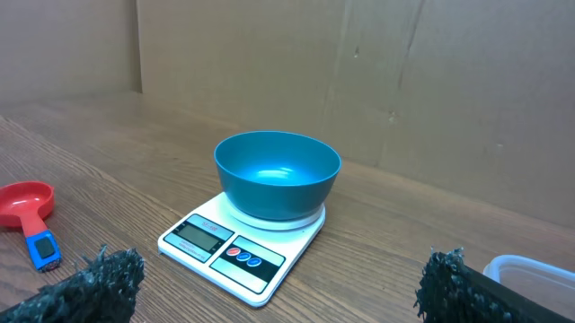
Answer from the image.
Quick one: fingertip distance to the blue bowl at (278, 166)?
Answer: ~37.2 centimeters
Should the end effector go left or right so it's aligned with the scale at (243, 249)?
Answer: left
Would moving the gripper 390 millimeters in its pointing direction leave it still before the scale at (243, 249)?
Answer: no
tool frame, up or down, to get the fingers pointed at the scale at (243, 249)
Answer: down
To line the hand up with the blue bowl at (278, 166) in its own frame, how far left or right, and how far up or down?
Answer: 1.2 centimeters to the left; 13.1 centimeters down
